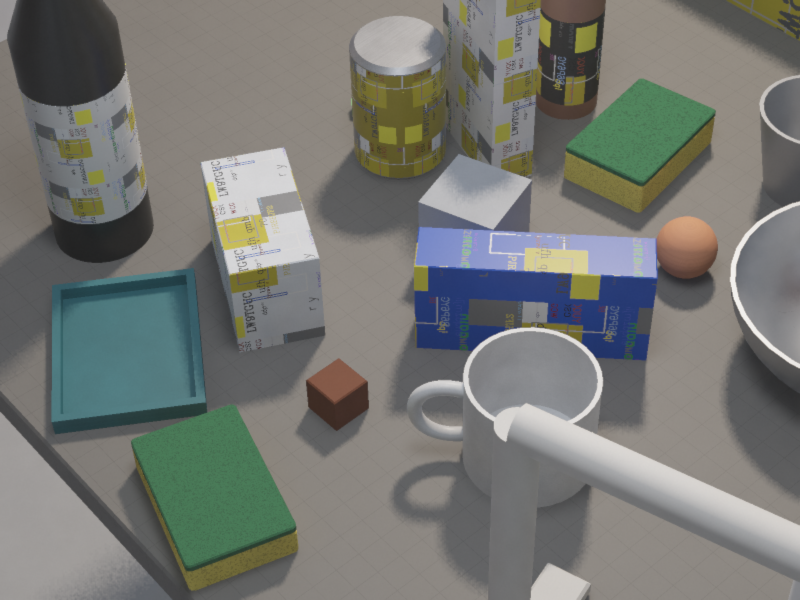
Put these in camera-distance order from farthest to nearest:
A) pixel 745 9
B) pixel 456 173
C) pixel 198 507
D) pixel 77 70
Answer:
1. pixel 745 9
2. pixel 456 173
3. pixel 77 70
4. pixel 198 507

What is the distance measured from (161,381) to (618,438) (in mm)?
319

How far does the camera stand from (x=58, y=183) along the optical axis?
1.129m

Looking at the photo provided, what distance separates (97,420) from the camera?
1059 millimetres

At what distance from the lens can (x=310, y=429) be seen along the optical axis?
1.061 meters

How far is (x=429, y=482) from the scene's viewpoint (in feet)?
3.369

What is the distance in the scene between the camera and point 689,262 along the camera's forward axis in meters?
1.126

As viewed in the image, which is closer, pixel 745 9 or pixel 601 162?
pixel 601 162

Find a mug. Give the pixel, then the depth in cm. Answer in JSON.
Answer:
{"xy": [511, 382], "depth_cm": 104.9}

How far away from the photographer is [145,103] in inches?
51.80

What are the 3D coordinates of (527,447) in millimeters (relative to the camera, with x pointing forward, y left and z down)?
(744, -61, 70)

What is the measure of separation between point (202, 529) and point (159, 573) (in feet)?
0.161

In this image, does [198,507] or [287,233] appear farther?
[287,233]

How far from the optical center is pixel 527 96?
1.180 m

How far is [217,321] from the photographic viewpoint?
1135 mm

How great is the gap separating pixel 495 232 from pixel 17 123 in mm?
458

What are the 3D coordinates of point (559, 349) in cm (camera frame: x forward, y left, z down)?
(102.0, -10.4, 3.2)

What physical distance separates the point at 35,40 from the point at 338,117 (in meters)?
0.319
